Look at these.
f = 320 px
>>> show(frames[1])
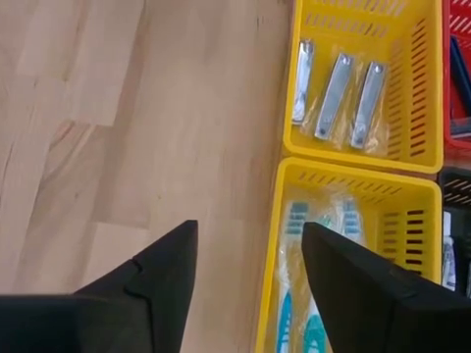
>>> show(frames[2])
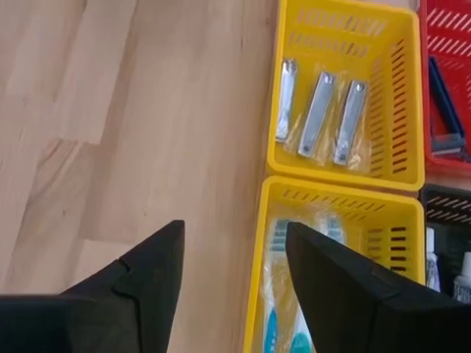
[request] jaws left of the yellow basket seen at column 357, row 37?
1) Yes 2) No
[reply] 1
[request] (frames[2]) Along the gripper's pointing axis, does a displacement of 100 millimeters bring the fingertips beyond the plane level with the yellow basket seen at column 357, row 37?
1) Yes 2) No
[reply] 2
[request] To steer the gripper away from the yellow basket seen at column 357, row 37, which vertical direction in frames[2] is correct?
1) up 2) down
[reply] 2
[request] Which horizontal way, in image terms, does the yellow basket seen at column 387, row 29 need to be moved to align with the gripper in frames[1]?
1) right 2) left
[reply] 2
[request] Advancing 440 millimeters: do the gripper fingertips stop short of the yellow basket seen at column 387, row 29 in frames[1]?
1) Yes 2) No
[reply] 2
